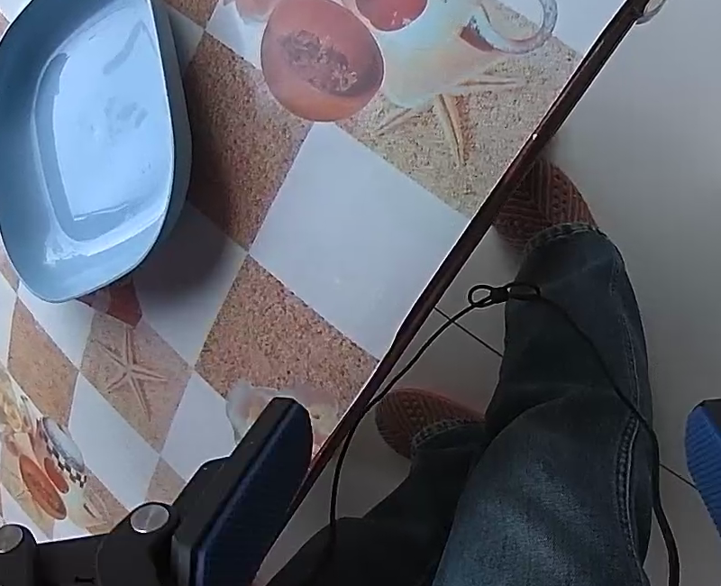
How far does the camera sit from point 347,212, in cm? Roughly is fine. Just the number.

19

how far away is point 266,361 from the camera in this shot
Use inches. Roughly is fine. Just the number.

9

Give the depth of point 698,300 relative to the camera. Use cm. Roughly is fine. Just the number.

64

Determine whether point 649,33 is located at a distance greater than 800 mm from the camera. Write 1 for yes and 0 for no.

0

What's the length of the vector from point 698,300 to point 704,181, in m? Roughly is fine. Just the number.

0.16

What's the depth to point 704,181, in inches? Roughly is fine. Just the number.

24

